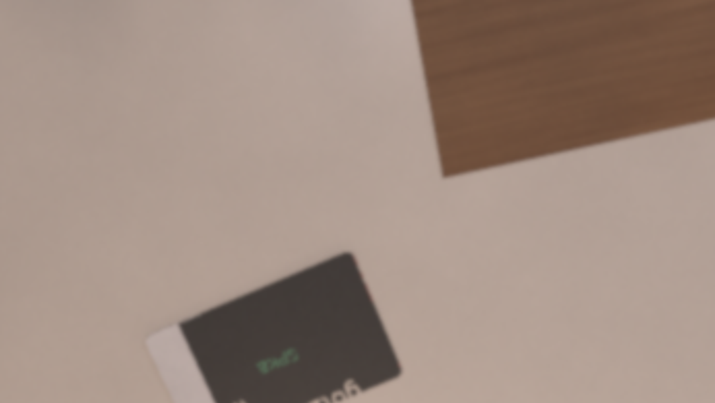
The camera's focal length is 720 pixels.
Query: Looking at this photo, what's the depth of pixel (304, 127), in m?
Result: 0.263 metres.
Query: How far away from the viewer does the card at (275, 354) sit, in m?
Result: 0.274 metres.
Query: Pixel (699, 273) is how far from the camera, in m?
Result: 0.295 metres.
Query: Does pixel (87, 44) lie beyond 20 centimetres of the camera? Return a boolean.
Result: True
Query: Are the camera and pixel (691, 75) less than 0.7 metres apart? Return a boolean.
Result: True
